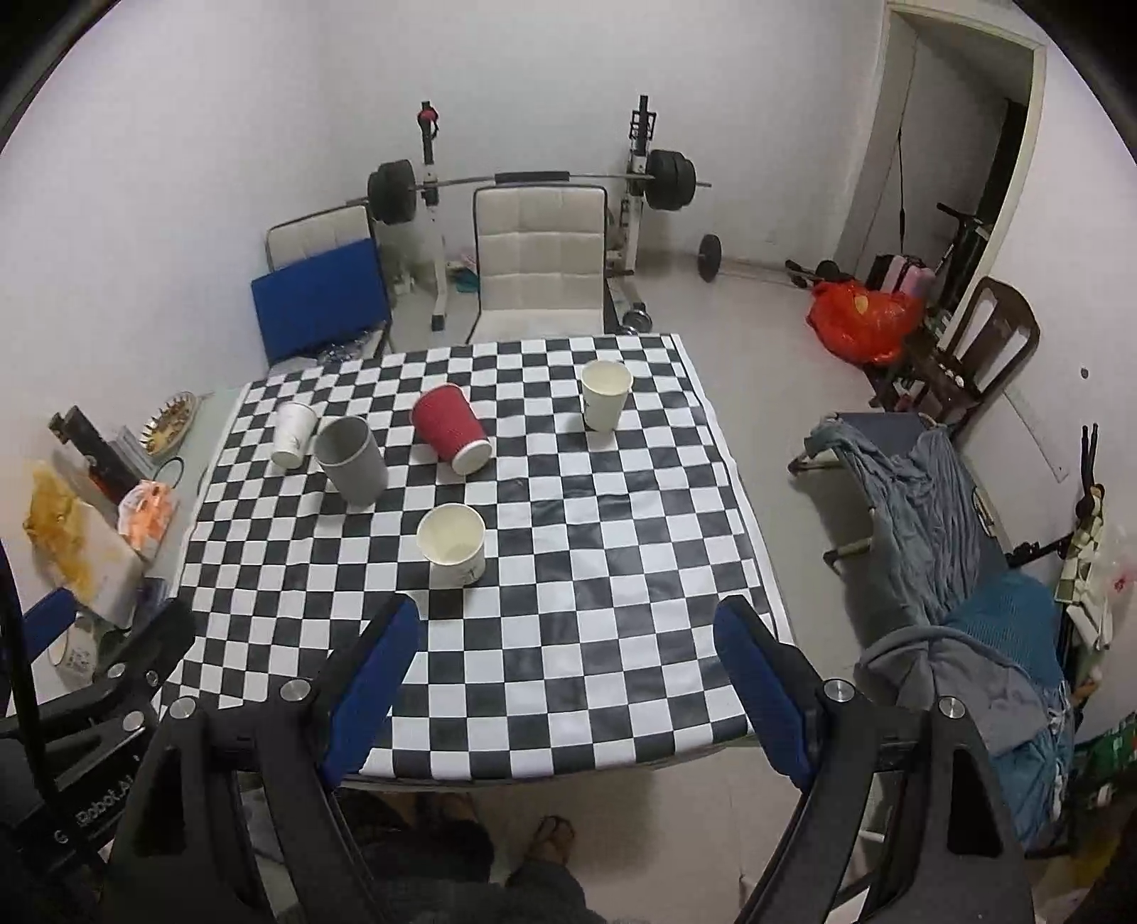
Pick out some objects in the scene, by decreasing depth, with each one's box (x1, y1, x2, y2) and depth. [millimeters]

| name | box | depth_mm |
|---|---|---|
| red plastic bag | [807, 281, 924, 365] | 1808 |
| barbell | [367, 149, 711, 225] | 1669 |
| white chair | [468, 183, 607, 342] | 1241 |
| blue cloth | [252, 238, 390, 363] | 1204 |
| white chair | [265, 204, 394, 355] | 1147 |
| gray cloth | [805, 418, 986, 626] | 1141 |
| white paper cup | [581, 360, 633, 431] | 618 |
| white paper cup | [271, 401, 318, 470] | 610 |
| red paper cup | [411, 382, 492, 477] | 586 |
| gray cup | [315, 417, 388, 506] | 568 |
| white paper cup | [416, 503, 485, 588] | 479 |

